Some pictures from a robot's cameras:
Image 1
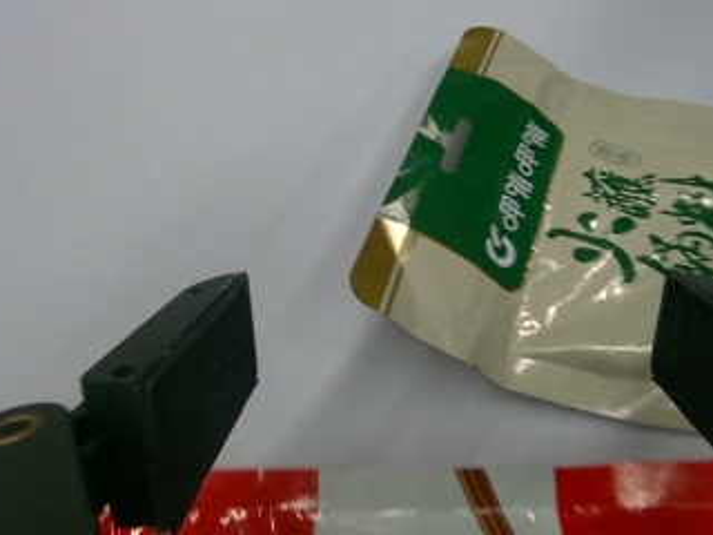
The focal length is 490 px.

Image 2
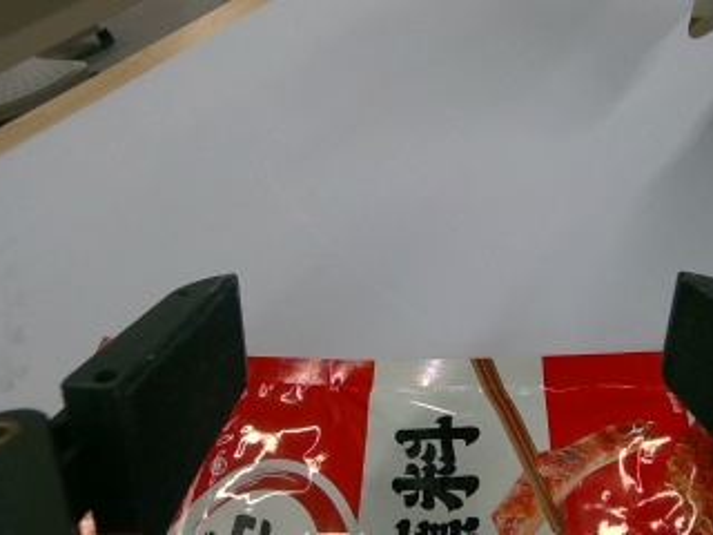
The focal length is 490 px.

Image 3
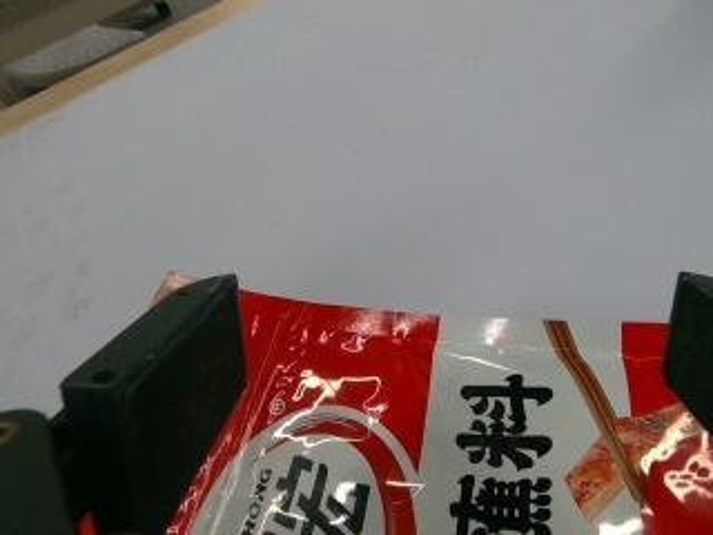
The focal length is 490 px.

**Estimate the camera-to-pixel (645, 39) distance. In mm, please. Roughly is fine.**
244

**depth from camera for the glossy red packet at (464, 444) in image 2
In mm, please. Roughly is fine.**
143

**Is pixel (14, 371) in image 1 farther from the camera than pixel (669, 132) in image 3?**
Nope

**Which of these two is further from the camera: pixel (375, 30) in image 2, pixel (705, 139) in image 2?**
pixel (375, 30) in image 2

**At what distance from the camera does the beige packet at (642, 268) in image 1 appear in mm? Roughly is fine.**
135

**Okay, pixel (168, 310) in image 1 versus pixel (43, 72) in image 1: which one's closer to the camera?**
pixel (168, 310) in image 1

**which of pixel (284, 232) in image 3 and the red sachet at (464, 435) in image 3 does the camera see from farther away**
pixel (284, 232) in image 3

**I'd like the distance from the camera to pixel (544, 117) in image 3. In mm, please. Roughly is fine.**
224

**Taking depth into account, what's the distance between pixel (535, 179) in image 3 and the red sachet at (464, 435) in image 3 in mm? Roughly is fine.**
116

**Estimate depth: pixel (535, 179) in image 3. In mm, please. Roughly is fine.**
201

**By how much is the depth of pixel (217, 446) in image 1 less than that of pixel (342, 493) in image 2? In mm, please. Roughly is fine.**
69

